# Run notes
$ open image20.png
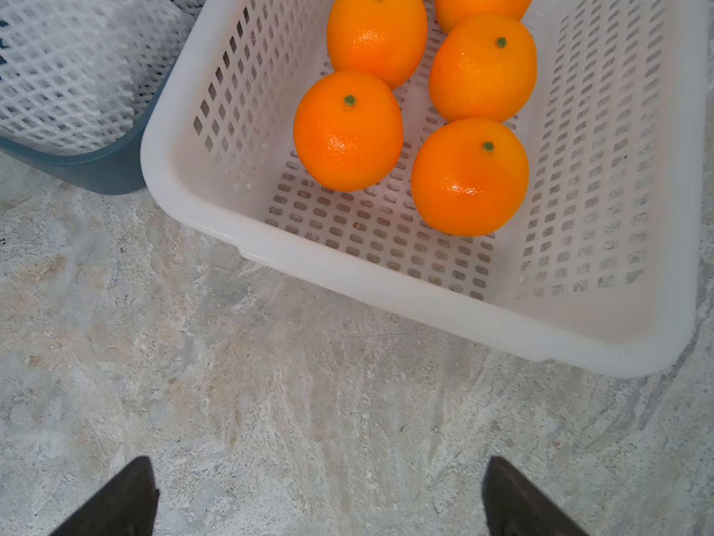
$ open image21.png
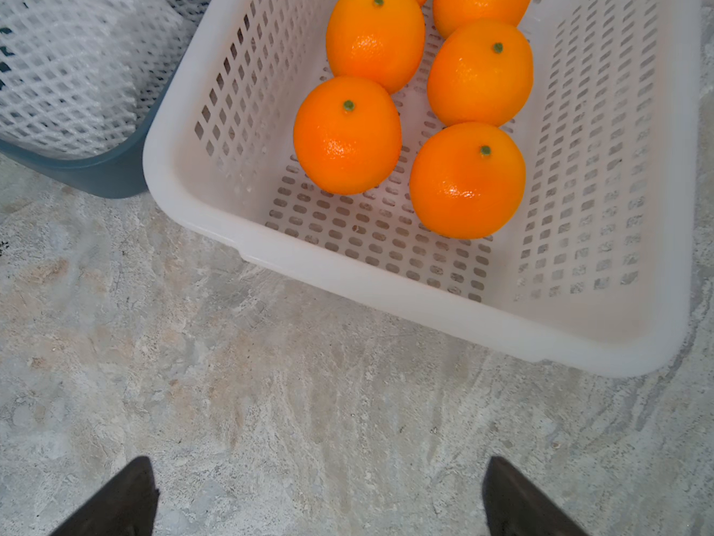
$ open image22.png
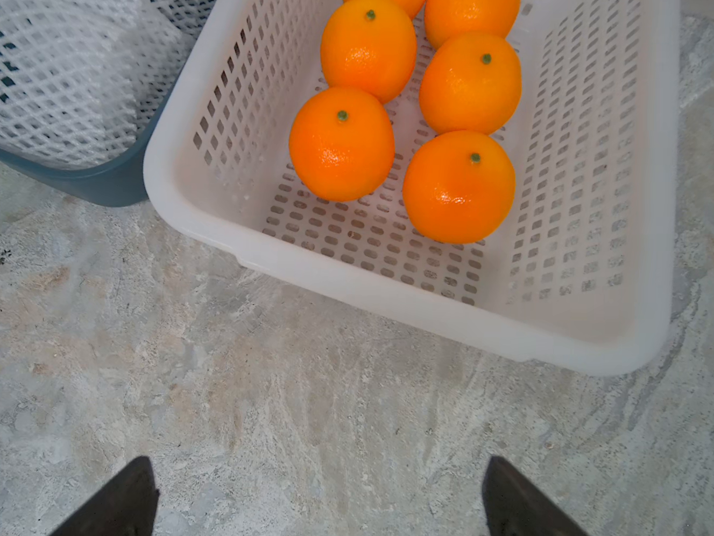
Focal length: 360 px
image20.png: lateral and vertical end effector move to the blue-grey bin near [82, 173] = 14.9 centimetres left, 3.3 centimetres up
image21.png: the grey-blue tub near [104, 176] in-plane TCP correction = 13.8 centimetres left, 3.1 centimetres up
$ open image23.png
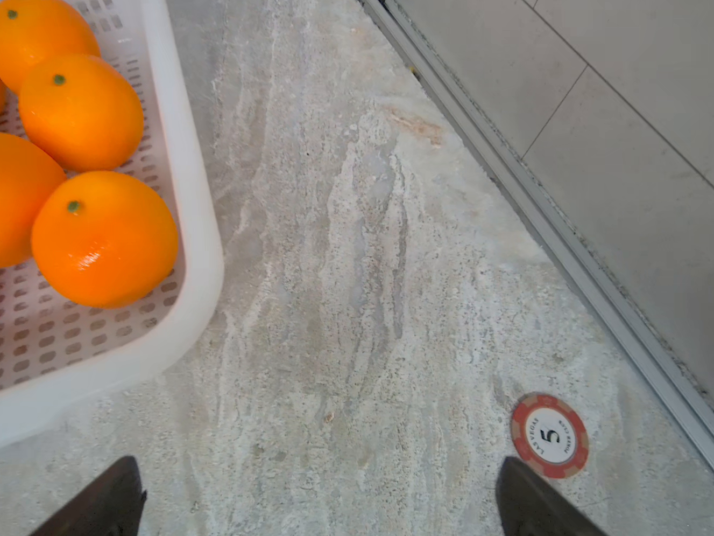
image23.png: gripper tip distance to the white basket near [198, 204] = 9.9 centimetres
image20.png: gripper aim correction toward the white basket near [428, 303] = 5.1 centimetres right, 0.0 centimetres up
